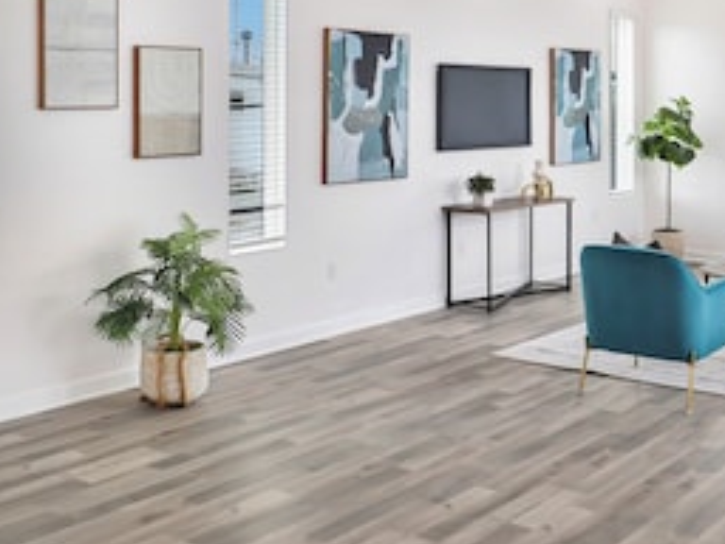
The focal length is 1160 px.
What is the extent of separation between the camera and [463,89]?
8.73 meters

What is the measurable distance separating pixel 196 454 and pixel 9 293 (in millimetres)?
1352

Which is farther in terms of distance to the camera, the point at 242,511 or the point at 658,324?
the point at 658,324

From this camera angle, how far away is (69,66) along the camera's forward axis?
6023 mm

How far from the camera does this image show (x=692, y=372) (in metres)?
5.85

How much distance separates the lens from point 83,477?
4.95m

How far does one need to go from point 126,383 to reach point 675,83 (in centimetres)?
679

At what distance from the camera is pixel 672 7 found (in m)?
11.0

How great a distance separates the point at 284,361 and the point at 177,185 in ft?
4.08

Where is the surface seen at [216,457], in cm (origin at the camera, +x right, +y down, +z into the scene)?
(-63, 81, 517)

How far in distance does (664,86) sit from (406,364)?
5552 millimetres

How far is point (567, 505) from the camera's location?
4413 mm

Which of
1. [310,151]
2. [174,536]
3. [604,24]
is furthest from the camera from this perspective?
[604,24]

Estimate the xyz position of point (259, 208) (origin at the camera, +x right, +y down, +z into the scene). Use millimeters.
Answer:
(-625, -393, 7256)

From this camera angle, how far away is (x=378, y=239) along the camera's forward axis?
8.09m

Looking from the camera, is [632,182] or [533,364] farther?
[632,182]

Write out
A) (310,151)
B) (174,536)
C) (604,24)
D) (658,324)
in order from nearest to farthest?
1. (174,536)
2. (658,324)
3. (310,151)
4. (604,24)

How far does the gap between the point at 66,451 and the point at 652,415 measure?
2.77 m

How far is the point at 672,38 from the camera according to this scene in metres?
11.0

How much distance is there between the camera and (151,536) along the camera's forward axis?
4227 mm

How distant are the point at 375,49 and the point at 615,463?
12.8 ft

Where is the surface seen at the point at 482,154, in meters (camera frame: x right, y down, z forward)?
(0.95, -0.92, 9.06)

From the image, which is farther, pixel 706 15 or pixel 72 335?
pixel 706 15
